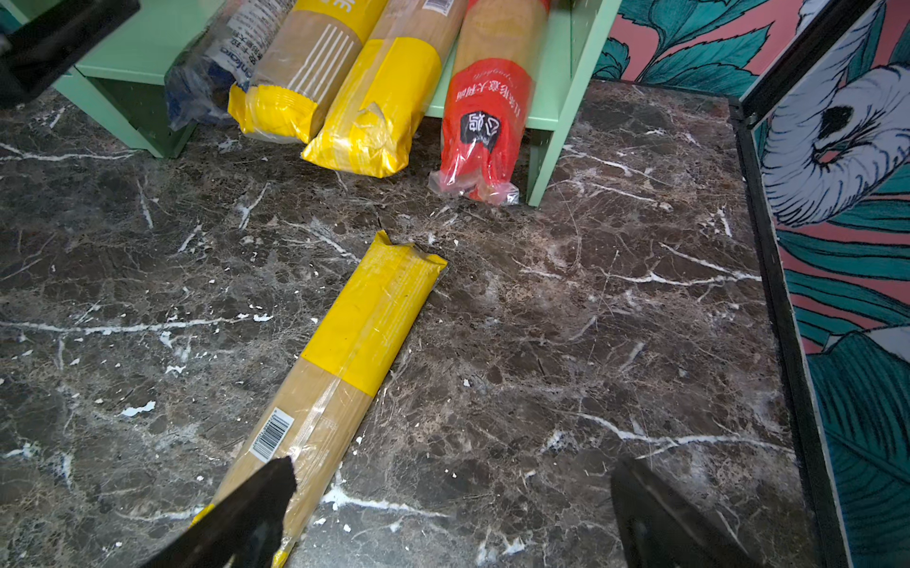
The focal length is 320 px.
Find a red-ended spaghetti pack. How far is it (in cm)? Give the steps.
Location: (504, 30)
Edges: (448, 90), (530, 103)
Span in the image = √((530 − 448)² + (103 − 90)²) = 83 px
True span ≈ 7.0 cm
Distance = focal length × true span ÷ span in the image = 320 × 7.0 ÷ 83 = 27.0 cm
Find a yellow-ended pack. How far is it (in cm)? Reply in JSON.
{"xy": [361, 143], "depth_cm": 24.2}
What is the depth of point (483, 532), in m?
0.28
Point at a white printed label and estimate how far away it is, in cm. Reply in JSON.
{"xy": [273, 432], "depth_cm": 28.3}
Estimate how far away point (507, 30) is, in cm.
28.3
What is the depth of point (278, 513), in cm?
8.6
